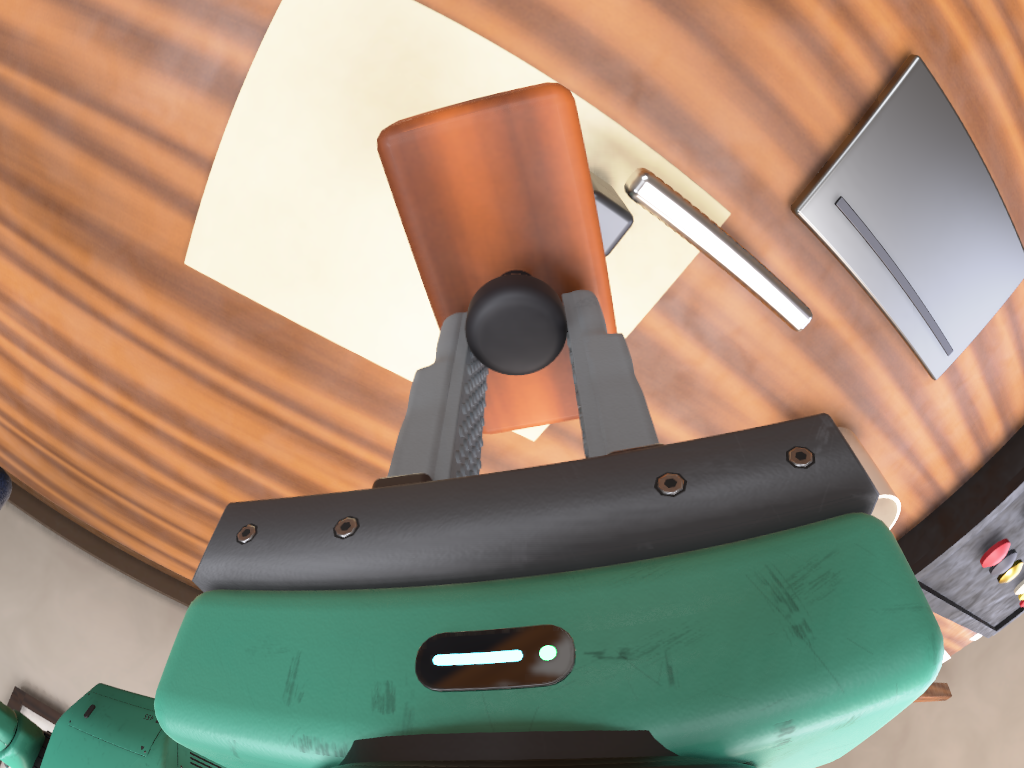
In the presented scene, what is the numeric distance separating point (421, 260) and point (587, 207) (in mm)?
54

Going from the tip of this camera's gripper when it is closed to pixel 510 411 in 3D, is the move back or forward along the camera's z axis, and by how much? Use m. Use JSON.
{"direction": "forward", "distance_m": 0.026}

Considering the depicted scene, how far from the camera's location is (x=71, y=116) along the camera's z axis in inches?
9.90

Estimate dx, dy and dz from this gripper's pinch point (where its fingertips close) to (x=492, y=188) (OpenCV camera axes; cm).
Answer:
(-0.9, -3.9, -2.2)

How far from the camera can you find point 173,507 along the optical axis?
50.6 cm

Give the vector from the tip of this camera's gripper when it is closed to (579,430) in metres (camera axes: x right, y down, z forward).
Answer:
(0.053, 0.057, 0.261)

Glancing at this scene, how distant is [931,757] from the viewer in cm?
159.2

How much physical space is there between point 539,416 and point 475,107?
0.363 feet

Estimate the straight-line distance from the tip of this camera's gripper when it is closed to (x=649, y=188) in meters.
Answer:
0.129

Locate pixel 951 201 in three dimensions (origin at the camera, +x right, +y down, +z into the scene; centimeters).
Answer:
(34.0, -14.1, 27.6)

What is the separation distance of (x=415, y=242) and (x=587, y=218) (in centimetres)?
5.3

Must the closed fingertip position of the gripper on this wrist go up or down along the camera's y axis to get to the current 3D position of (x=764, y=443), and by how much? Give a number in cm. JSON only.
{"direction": "down", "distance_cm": 2.7}

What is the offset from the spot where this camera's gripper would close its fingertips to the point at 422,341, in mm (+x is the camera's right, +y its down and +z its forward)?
(-69, -13, 208)

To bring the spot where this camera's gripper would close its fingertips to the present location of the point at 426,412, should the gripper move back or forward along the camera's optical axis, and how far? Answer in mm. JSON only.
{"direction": "back", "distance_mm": 44}

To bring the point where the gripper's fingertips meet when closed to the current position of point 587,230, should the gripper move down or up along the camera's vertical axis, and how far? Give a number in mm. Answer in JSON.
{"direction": "up", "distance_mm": 28}

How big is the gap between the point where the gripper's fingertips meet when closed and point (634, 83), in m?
0.204

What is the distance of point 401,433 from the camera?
11.5 centimetres

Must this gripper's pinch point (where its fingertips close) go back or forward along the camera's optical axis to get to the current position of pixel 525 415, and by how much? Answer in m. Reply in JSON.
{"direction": "forward", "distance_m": 0.027}

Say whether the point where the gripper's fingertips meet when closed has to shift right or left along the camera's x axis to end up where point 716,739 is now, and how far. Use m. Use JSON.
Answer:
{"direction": "right", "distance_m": 0.018}

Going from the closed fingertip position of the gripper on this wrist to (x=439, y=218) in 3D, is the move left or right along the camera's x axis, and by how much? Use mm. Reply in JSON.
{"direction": "left", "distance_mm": 25}
